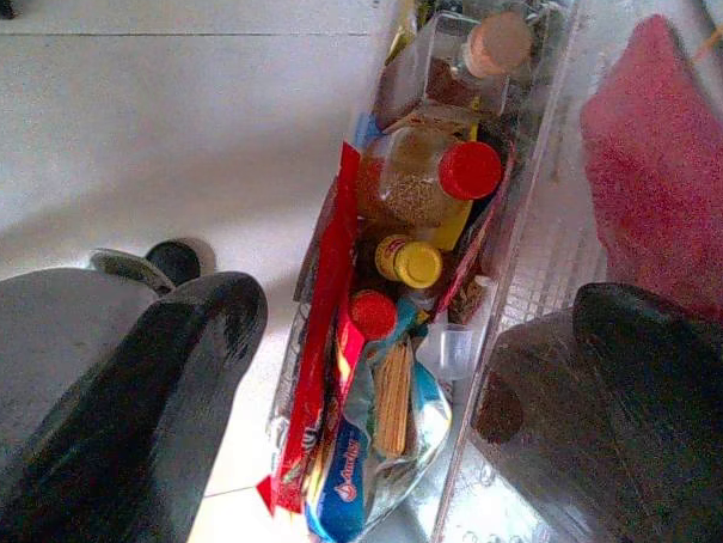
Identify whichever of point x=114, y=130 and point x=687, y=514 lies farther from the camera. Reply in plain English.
Out of point x=114, y=130 and point x=687, y=514, the one further from the camera is point x=114, y=130.
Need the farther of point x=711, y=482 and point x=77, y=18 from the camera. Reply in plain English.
Of the pair point x=711, y=482 and point x=77, y=18, the one farther out is point x=77, y=18.
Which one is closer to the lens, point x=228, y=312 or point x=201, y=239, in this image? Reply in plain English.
Of point x=201, y=239 and point x=228, y=312, the one nearer the lens is point x=228, y=312.
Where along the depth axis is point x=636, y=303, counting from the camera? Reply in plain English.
Point x=636, y=303 has a depth from the camera of 85 millimeters.
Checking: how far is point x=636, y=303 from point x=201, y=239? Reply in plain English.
Measured point to point, point x=636, y=303 and point x=201, y=239 are 574 millimeters apart.
